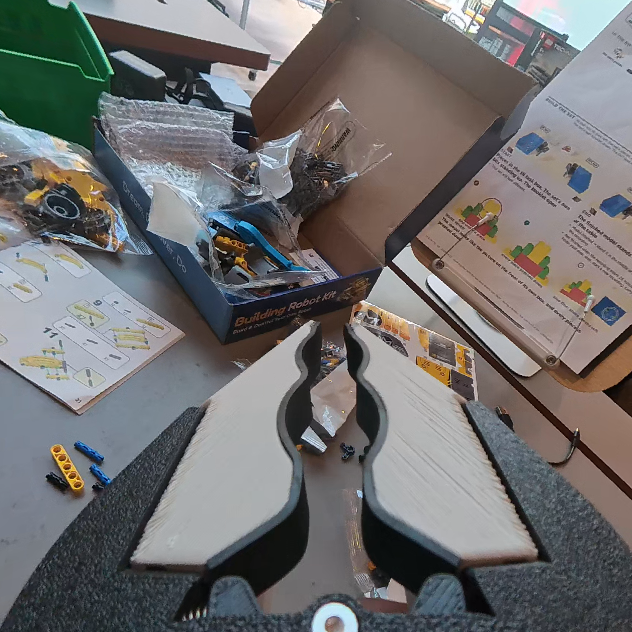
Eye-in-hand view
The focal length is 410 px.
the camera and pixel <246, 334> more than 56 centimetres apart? No
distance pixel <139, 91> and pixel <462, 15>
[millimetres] ~4856 millimetres
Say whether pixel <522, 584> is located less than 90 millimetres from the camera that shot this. Yes
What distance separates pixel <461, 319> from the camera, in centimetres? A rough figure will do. ~62 centimetres
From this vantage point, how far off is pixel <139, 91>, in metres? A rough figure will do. ~0.70 metres
